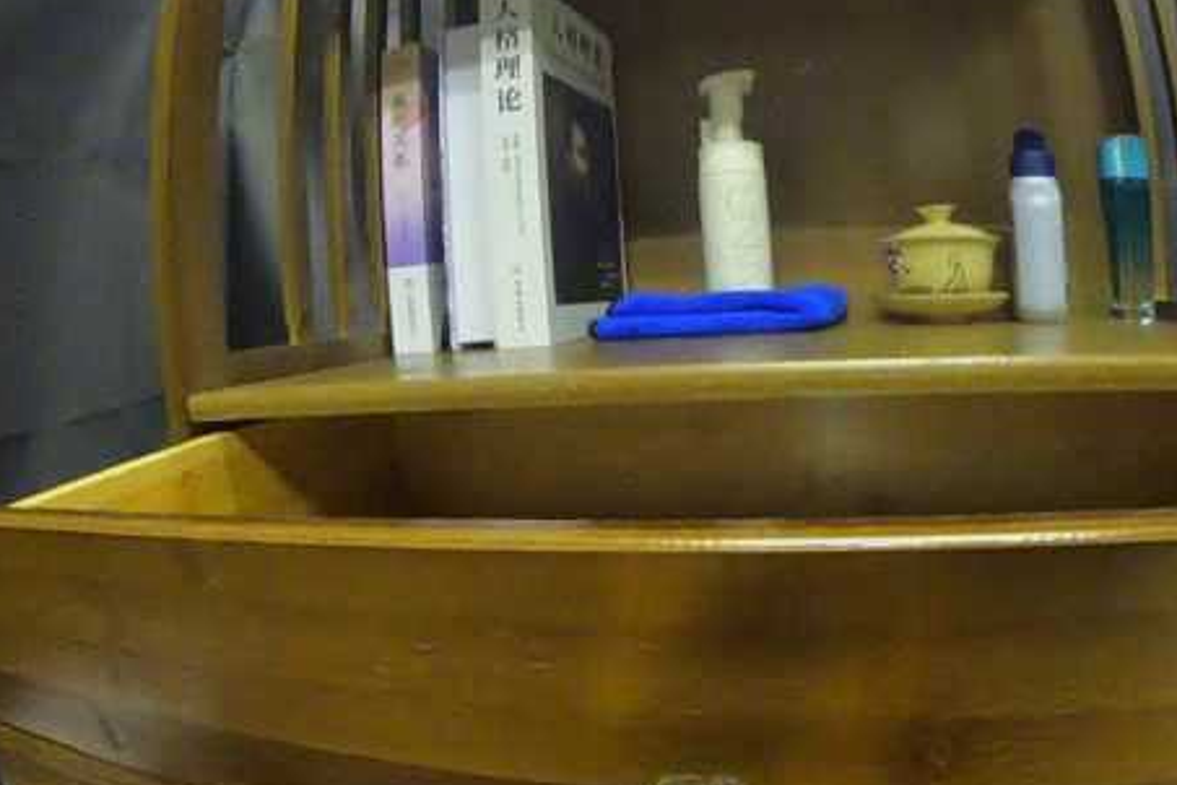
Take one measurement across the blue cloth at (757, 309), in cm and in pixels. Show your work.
Real span ≈ 15.1 cm
Edge pixels: (598, 317), (844, 306)
Apparent span = √((844 − 598)² + (317 − 306)²) = 246 px
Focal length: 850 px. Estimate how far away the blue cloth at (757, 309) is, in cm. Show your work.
Distance from the camera = focal length × real span / apparent span = 850 × 15.1 / 246 = 52.2 cm
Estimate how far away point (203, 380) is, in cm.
36.0
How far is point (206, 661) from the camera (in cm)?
16.7
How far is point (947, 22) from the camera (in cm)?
53.7
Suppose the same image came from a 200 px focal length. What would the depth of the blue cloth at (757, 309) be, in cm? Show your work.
Distance from the camera = focal length × real span / apparent span = 200 × 15.1 / 246 = 12.3 cm
